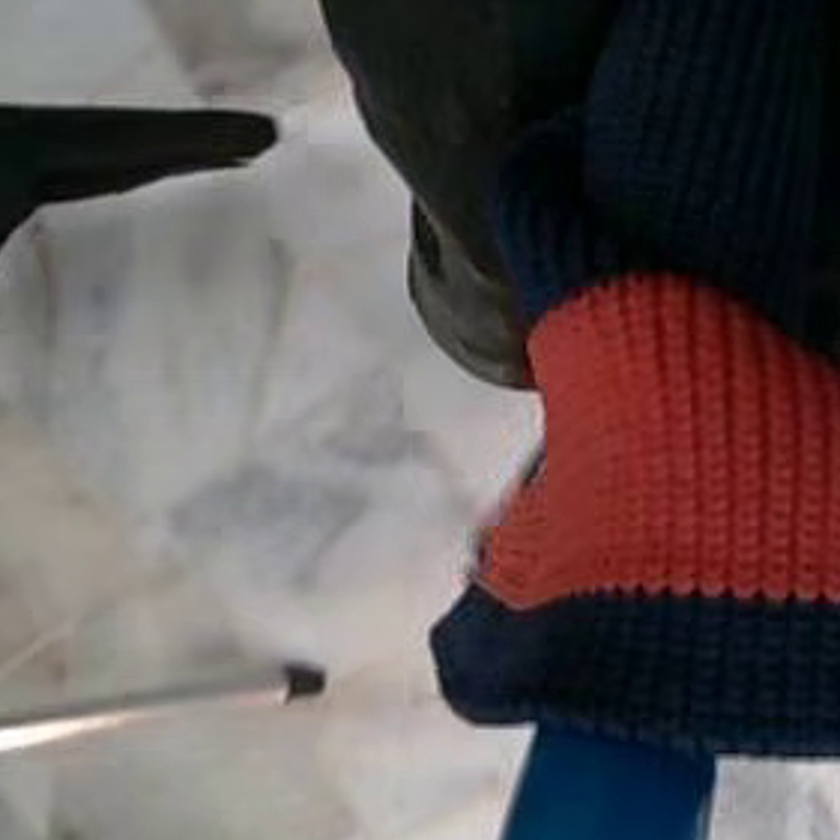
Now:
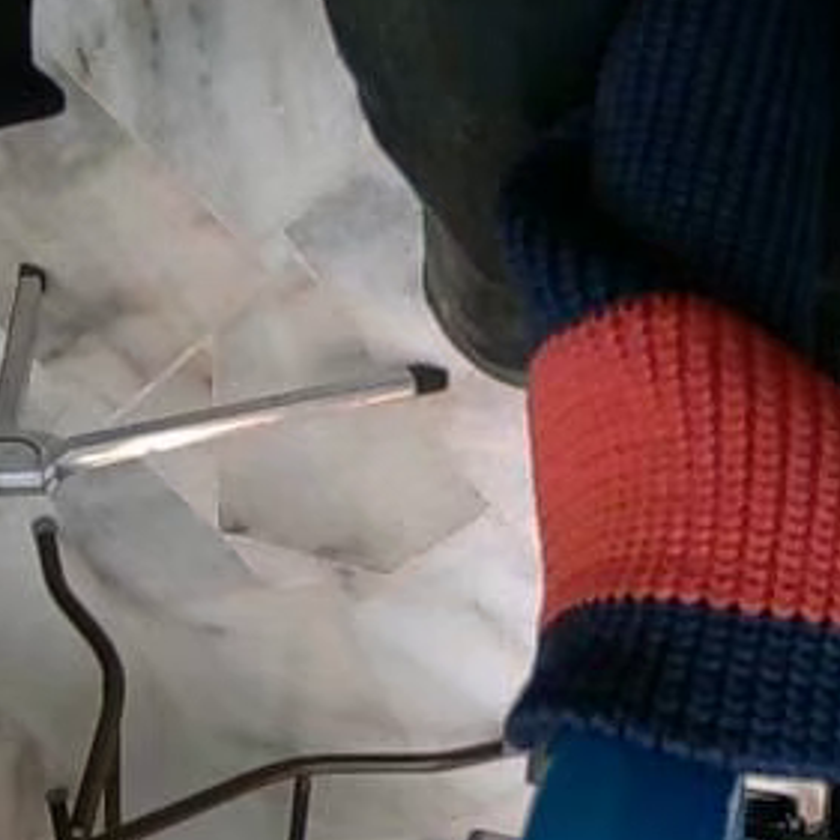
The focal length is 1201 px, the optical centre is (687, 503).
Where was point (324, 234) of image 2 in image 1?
[207, 522]
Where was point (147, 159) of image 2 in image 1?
[25, 433]
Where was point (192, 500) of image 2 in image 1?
[20, 805]
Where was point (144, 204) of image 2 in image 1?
[15, 481]
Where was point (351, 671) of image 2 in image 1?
out of view
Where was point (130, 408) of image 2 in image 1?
out of view
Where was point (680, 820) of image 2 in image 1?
on the gripper
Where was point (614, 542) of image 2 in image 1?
moved
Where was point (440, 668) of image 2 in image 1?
out of view
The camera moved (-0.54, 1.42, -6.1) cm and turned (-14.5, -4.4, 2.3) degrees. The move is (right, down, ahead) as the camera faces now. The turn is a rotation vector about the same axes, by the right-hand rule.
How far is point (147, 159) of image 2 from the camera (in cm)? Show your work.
Same point in image 1: (25, 433)
Lens distortion: small
Corrected for the turn = (25, 433) rotated by (14.5, 4.4, -2.3) degrees = (106, 151)
Disparity in x = 106 - 147 = -41 px
Pixels from centre = 106 - 687 = -581 px
Depth = (focal length × move right - pixels from centre × move ahead) / disparity = (1201 × (-0.54) - (-581) × (-6.1)) / (-41) = (-648.54 - 3544.1) / (-41) = -4192.64 / (-41) = 102.3 cm
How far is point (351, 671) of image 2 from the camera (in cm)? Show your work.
Same point in image 1: out of view, so can't triangulate
Depth ≈ 126.6 cm
